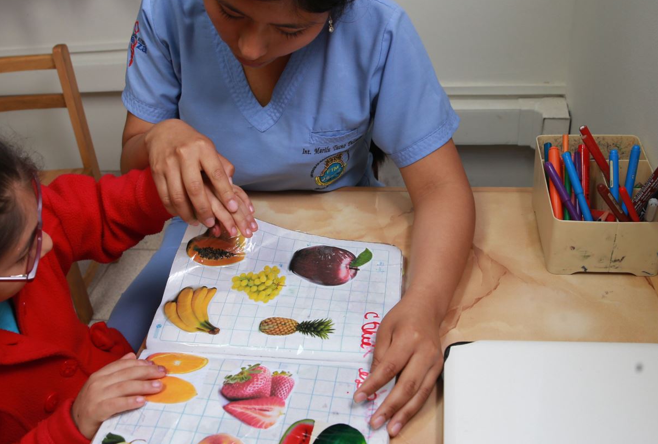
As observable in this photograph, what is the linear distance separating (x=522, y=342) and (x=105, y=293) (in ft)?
4.96

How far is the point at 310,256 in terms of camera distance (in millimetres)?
788

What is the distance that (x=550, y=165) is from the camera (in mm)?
812

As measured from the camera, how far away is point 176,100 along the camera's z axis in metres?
1.00

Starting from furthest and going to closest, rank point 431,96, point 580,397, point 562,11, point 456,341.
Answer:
point 562,11 → point 431,96 → point 456,341 → point 580,397

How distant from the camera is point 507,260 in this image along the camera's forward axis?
0.81 m

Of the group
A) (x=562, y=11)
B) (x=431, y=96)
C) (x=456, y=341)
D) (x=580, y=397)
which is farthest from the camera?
(x=562, y=11)

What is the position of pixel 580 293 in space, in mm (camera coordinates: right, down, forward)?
(290, 83, 748)

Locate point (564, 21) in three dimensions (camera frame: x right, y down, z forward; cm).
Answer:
(54, -46, 148)

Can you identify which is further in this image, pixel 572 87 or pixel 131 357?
pixel 572 87

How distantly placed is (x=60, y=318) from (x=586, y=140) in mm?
730

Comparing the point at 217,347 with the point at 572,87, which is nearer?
the point at 217,347

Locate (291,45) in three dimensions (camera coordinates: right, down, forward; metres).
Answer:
(-0.05, -0.22, 0.77)

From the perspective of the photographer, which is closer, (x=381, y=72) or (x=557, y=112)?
(x=381, y=72)

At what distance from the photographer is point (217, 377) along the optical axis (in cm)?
63

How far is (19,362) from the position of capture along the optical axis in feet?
2.30

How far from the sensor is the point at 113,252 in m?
0.92

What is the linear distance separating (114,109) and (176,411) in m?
1.70

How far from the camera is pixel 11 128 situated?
206cm

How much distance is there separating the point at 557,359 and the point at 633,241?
208 mm

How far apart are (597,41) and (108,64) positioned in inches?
55.1

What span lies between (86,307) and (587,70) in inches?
52.3

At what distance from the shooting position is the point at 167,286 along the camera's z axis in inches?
29.4
